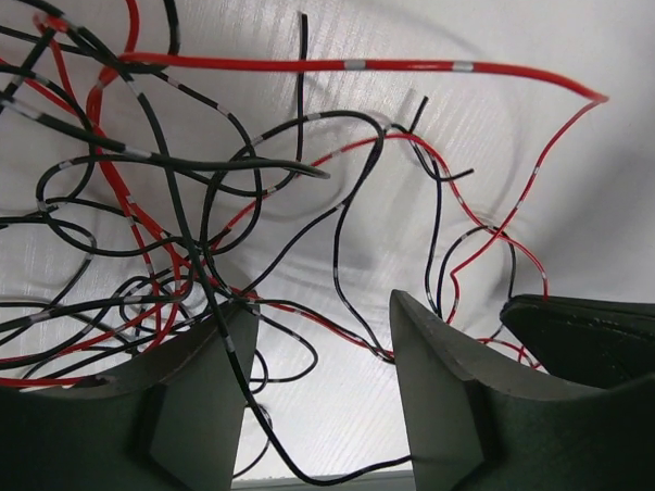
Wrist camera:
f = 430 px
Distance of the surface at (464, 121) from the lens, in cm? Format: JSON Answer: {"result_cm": 14.0}
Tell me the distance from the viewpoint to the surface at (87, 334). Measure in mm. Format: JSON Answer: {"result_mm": 134}
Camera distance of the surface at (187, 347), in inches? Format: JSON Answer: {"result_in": 3.6}
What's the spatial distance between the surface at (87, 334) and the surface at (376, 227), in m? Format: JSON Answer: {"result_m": 0.103}
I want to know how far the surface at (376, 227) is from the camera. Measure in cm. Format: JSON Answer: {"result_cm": 15.1}
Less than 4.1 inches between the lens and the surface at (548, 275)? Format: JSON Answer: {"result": false}
